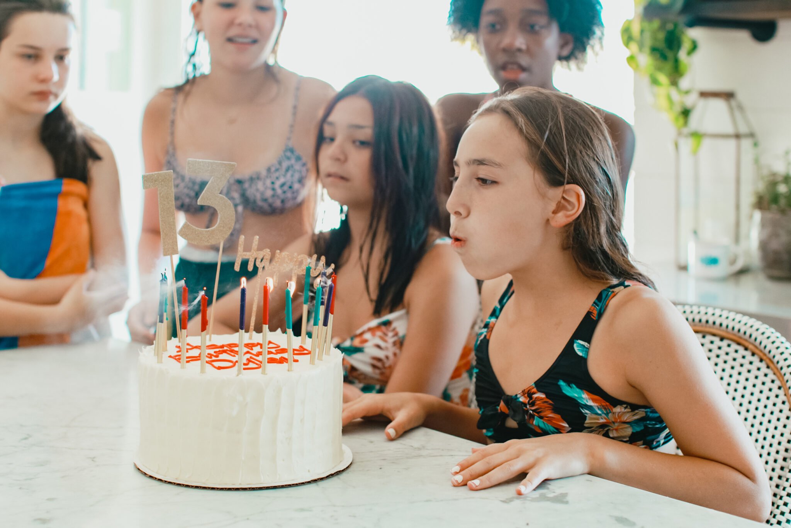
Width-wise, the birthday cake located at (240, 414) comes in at twenty centimetres.
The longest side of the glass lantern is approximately thirty-nine centimetres.
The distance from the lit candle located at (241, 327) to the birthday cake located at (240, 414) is nine centimetres.
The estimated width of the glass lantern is seventeen centimetres.
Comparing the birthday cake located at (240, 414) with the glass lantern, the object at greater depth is the glass lantern.
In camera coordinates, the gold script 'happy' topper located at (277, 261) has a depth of one hundred twenty-nine centimetres.
